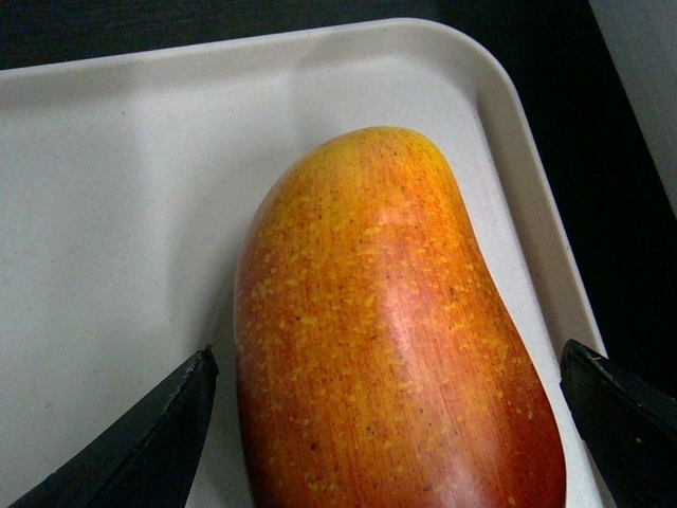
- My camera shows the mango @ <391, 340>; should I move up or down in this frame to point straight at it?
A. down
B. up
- B.
